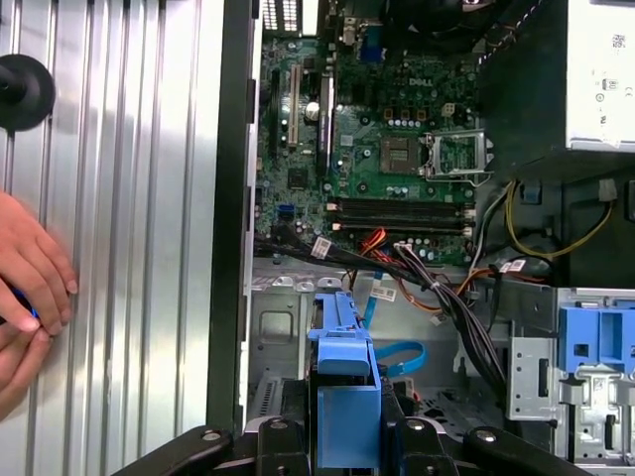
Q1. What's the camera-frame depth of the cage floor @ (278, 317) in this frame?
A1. 0.436 metres

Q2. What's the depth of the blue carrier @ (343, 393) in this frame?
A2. 0.126 metres

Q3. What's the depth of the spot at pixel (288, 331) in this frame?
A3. 0.436 metres

